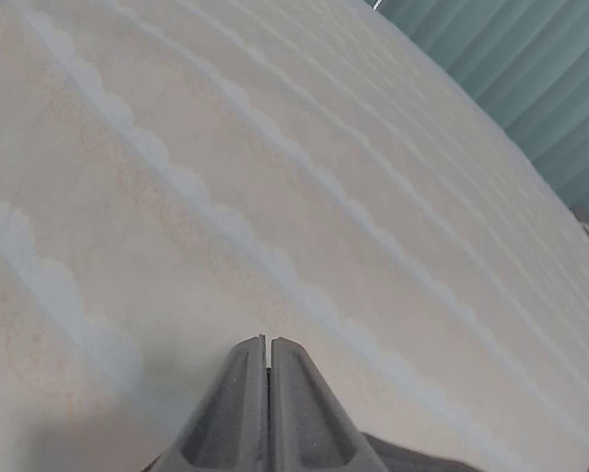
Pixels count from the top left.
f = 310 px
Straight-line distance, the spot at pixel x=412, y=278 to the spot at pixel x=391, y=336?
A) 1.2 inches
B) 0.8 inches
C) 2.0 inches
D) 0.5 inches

C

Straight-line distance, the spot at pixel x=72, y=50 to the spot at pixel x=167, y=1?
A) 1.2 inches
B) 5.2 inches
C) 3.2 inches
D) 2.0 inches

B

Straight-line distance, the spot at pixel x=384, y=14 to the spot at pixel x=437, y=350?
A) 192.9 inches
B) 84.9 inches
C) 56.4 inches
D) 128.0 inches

C

